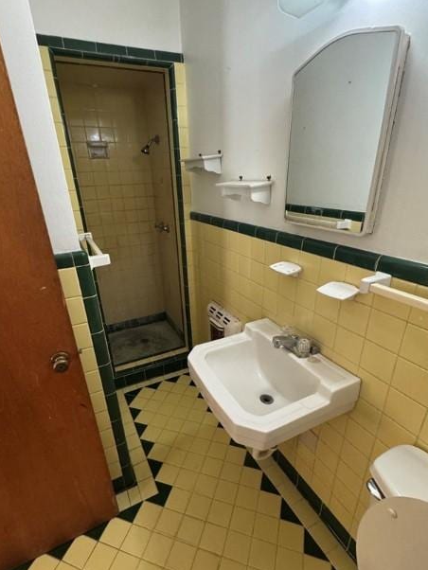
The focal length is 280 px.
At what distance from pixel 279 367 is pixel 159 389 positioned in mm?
1177

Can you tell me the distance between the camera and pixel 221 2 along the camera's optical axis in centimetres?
134

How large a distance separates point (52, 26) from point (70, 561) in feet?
8.10

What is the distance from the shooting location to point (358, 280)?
89 centimetres

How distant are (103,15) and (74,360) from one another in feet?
5.90

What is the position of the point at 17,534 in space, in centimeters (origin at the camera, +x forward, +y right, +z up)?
(101, -75, -96)

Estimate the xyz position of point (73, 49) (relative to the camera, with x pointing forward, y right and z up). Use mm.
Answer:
(1550, -739, 1220)

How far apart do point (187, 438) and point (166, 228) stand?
5.48ft

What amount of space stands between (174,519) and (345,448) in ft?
2.74

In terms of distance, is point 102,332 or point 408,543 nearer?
point 408,543

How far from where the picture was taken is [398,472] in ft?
2.34

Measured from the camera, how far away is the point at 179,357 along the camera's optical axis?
2237mm

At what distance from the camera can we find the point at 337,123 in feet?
2.98

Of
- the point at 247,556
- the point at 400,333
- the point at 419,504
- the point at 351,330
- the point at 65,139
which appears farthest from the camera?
the point at 65,139

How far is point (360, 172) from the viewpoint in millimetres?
845

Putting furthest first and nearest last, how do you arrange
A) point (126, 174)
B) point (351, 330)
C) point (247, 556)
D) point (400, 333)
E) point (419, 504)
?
1. point (126, 174)
2. point (247, 556)
3. point (351, 330)
4. point (400, 333)
5. point (419, 504)

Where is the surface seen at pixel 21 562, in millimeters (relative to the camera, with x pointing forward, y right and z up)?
(1074, -788, -1137)

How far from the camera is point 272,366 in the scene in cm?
121

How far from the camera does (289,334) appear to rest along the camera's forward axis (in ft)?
3.79

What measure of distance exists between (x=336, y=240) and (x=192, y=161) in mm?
1043

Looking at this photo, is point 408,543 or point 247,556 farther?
point 247,556

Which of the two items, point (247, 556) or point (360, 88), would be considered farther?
point (247, 556)

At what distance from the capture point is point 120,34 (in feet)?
5.35
